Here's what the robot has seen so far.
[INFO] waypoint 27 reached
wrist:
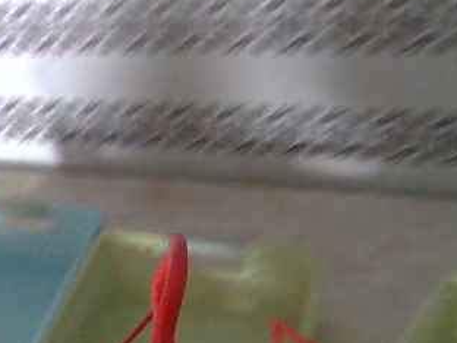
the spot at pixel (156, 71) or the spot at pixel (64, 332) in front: spot at pixel (64, 332)
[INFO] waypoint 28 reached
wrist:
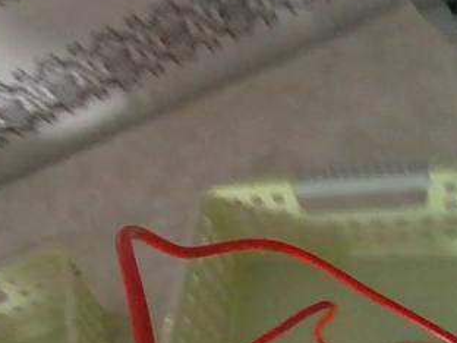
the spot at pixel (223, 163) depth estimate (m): 0.520
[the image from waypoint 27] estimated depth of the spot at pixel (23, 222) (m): 0.600
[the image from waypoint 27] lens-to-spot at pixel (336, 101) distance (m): 0.659
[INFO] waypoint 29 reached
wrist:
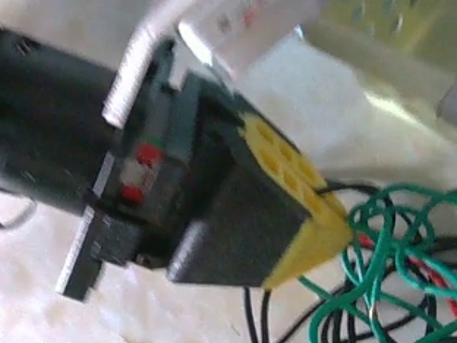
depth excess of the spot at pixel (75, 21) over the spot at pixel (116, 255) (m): 0.209
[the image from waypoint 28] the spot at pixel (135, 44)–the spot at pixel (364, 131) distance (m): 0.222
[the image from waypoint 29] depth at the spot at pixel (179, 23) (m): 0.158
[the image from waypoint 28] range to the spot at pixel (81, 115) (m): 0.580
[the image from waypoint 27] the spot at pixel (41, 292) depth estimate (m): 0.598
